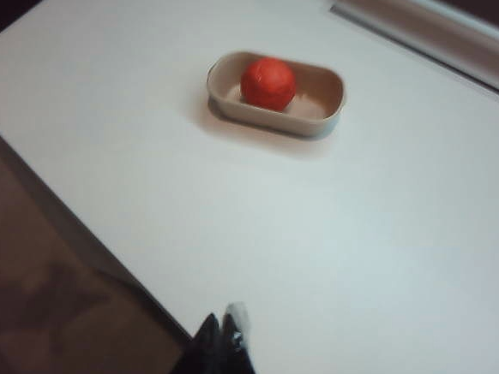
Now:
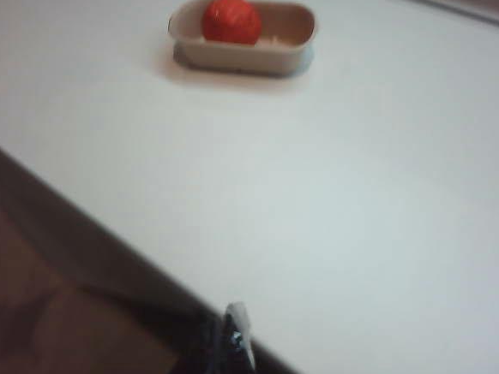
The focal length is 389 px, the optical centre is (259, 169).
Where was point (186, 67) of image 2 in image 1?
[218, 116]
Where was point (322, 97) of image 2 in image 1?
[344, 165]
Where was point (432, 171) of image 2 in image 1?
[438, 259]
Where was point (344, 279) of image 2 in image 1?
[343, 362]
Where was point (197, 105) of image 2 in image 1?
[226, 160]
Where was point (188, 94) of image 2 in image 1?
[219, 147]
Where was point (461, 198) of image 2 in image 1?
[461, 292]
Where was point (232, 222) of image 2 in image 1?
[248, 290]
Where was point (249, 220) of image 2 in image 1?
[263, 289]
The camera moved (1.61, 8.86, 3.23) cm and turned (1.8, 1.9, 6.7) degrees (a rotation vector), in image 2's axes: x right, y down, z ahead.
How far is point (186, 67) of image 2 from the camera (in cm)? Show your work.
In image 1: (218, 116)
Lens distortion: small
With the camera's turn undone = (218, 116) rotated by (-1.8, -1.9, -6.7) degrees = (200, 134)
Shift in y = 134 − 67 = 67 px
Pixels from centre = 134 − 169 = -35 px
Depth = (focal length × move down − pixels from centre × move ahead) / shift = (389 × 8.86 − (-35) × 3.23) / 67 = (3446.54 − (-113.05)) / 67 = 3559.59 / 67 = 53.1 cm
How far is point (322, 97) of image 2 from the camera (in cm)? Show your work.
In image 1: (344, 165)
Lens distortion: small
With the camera's turn undone = (344, 165) rotated by (-1.8, -1.9, -6.7) degrees = (330, 168)
Shift in y = 168 − 97 = 71 px
Pixels from centre = 168 − 169 = -1 px
Depth = (focal length × move down − pixels from centre × move ahead) / shift = (389 × 8.86 − (-1) × 3.23) / 71 = (3446.54 − (-3.23)) / 71 = 3449.77 / 71 = 48.6 cm
